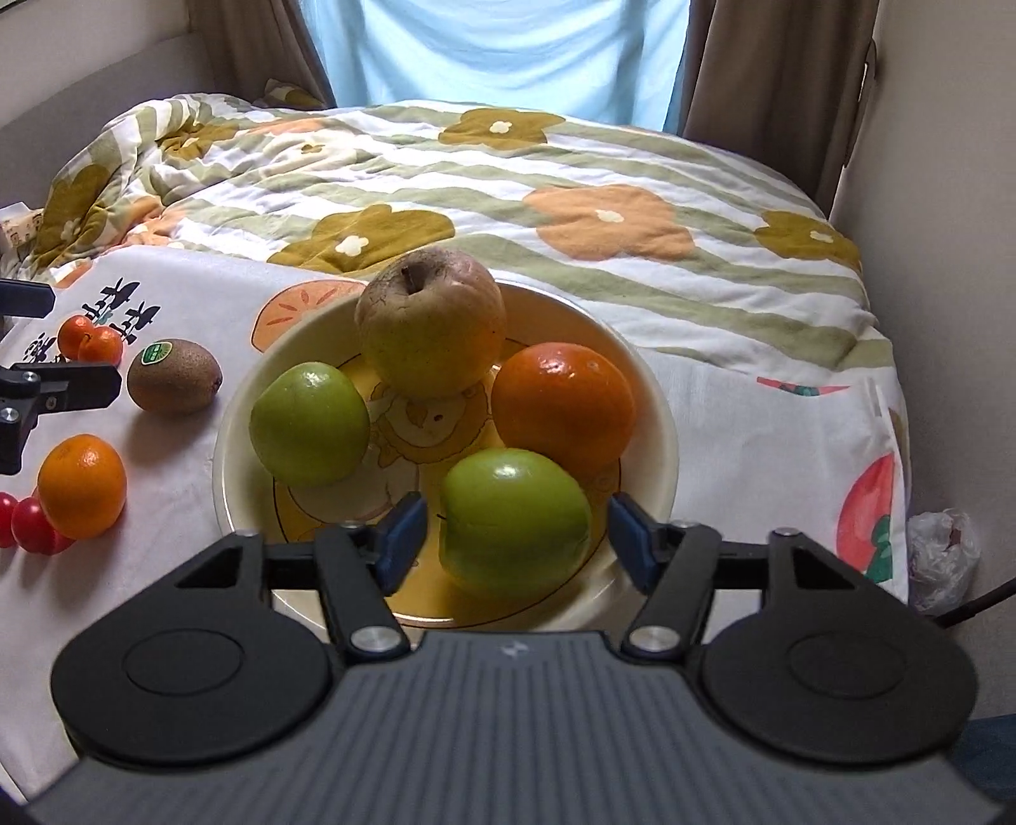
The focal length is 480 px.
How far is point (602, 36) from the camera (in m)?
1.108
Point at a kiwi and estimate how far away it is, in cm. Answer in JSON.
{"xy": [173, 376], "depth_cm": 21.1}
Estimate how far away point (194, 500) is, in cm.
19.7
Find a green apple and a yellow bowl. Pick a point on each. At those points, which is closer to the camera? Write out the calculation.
Green apple: at (514, 523), depth ≈ 12.3 cm
Yellow bowl: at (655, 407), depth ≈ 20.1 cm
Compare the depths: 12.3 < 20.1
Closer: green apple
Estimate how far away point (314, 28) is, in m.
1.201
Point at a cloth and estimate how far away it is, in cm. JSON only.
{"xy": [750, 457], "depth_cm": 22.4}
